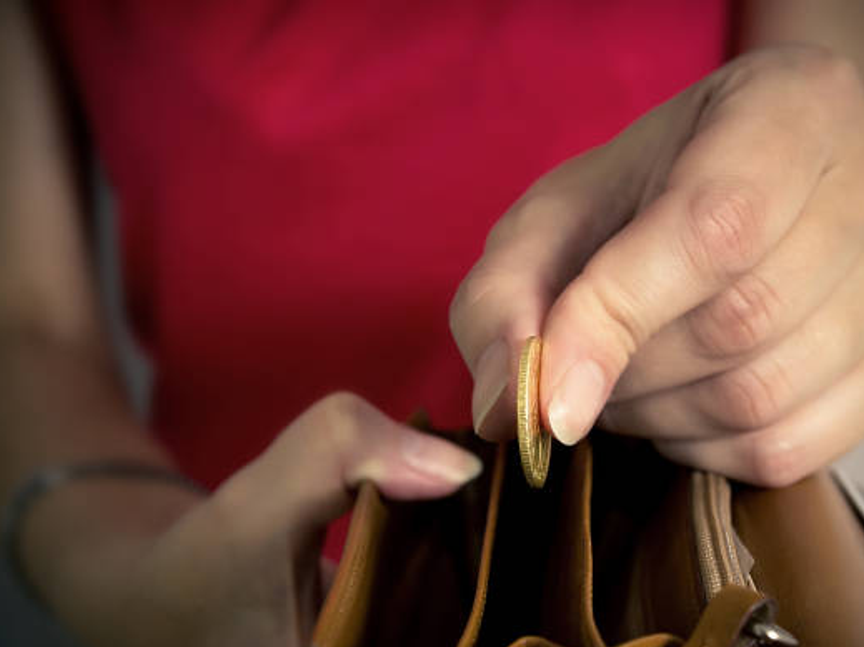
Between the gold coin @ <531, 418> and pixel <796, 135>, the nearer to the camera turns out to be the gold coin @ <531, 418>.
A straight line from the gold coin @ <531, 418> to pixel <292, 612> would be 10.1 cm long.
Looking at pixel <728, 303> and pixel <292, 612>, the camera sits closer to pixel <728, 303>.
From pixel <728, 303> to pixel <794, 128> it is 3.7 cm.
Measured from the camera, pixel <794, 128> is 20.9 cm away.
